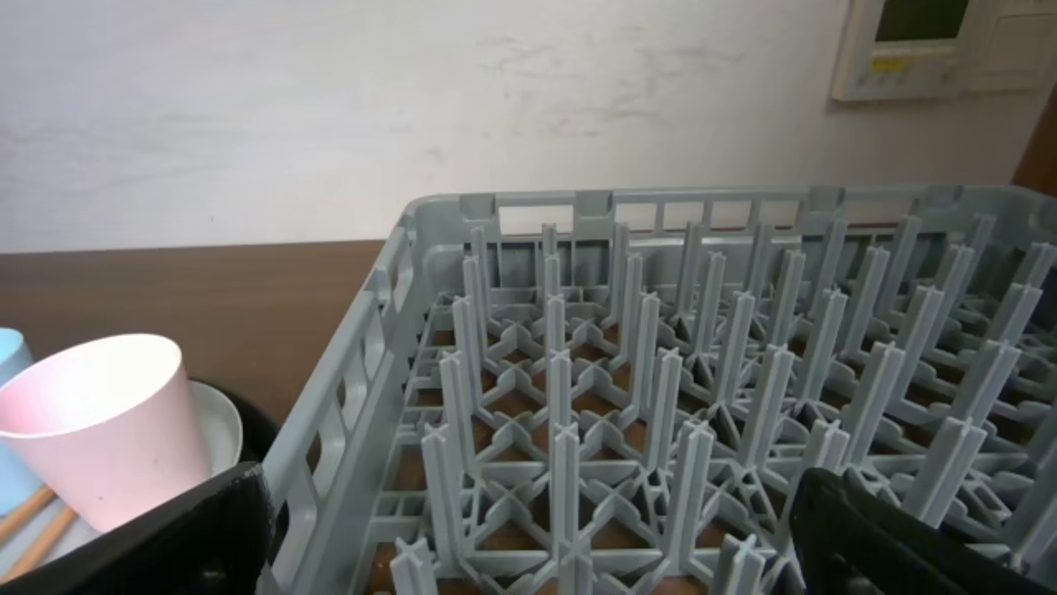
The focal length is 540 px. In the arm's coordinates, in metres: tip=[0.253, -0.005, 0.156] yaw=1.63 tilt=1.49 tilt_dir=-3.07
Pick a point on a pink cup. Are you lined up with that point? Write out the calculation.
Pink cup: at (93, 380)
Where the gripper would land if it went straight down: below the picture
Gap right in the picture: about -0.235 m
Gap up in the picture: about 0.156 m
Picture right, in the arm's axes = (cos(yaw), sin(yaw)) = (cos(1.63), sin(1.63)) = (-0.059, 0.998)
Picture up, in the arm's axes = (-sin(yaw), cos(yaw)) = (-0.998, -0.059)
Move = gap right * picture right + gap up * picture up = -0.235 * (-0.059, 0.998) + 0.156 * (-0.998, -0.059) = (-0.142, -0.244) m
Target = tip + move = (0.253, -0.005) + (-0.142, -0.244) = (0.111, -0.249) m
Length of the move = sqrt((-0.142)^2 + (-0.244)^2) = 0.282 m
Lined up (within 0.02 m)? 0.282 >= 0.02, so no
